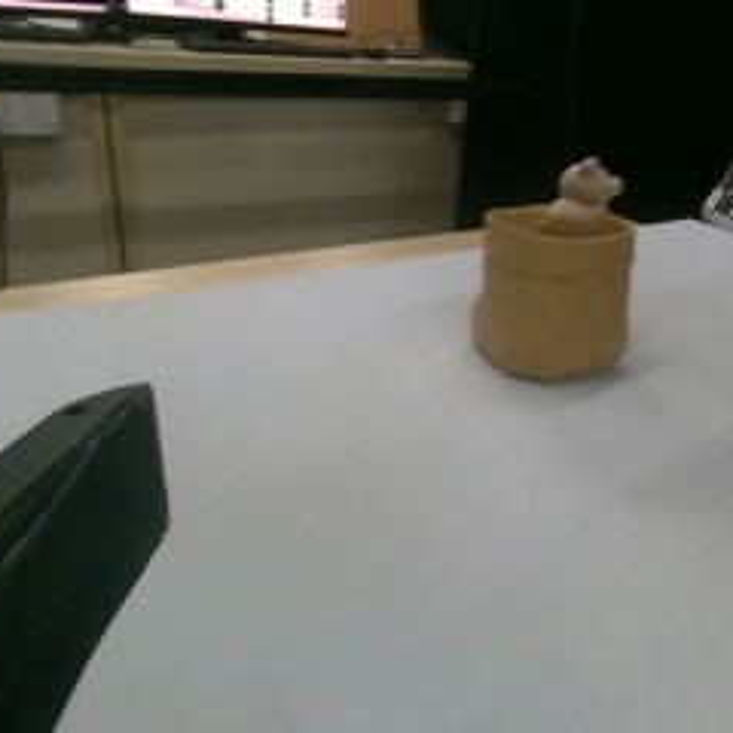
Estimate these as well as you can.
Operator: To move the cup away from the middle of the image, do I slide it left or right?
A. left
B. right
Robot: B
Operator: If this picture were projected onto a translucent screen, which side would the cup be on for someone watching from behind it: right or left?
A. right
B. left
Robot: B
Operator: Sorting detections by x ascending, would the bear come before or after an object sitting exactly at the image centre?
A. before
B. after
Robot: B
